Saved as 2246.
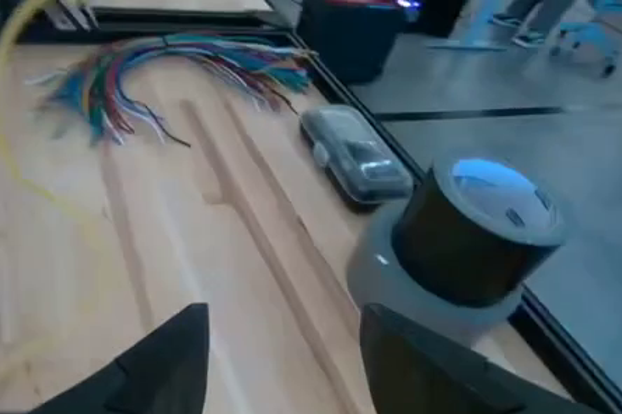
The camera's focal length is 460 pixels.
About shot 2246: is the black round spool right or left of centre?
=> Right.
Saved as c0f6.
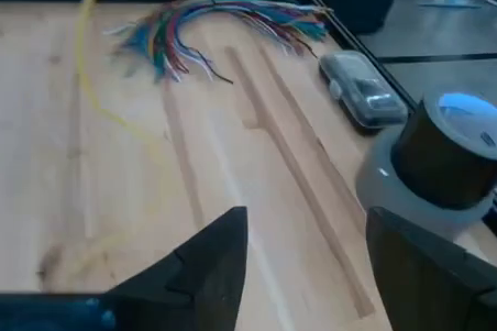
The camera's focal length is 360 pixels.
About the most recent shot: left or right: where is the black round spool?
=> Right.
